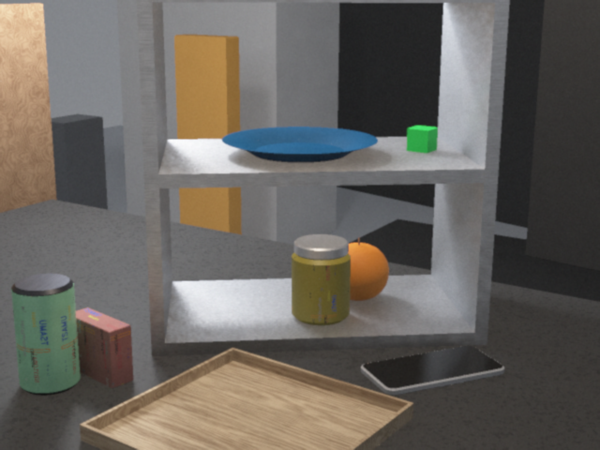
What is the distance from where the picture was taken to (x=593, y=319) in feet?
3.976

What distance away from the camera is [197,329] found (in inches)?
44.31

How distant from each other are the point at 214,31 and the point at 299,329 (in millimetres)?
2795

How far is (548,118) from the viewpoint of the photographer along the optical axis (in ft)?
3.594

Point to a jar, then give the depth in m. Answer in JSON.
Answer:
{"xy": [321, 279], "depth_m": 1.117}

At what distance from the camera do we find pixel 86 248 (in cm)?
151.4

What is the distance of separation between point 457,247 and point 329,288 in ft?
0.631

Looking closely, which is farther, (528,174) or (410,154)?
(528,174)

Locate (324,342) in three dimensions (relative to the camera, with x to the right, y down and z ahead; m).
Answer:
(0.031, 0.145, 1.104)

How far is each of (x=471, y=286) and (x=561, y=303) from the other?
211 mm

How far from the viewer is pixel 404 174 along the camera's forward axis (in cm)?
105.6

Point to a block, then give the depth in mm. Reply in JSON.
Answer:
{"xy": [422, 139], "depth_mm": 1157}

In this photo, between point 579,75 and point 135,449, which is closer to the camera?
point 135,449

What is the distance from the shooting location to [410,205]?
4.708m

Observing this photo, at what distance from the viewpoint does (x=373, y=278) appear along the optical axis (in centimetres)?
119.1

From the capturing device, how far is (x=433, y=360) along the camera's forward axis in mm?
1058

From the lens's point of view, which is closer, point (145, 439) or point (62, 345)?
point (145, 439)

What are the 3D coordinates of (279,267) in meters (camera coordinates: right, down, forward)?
(-0.032, 0.068, 1.421)

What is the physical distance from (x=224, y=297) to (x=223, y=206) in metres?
1.786
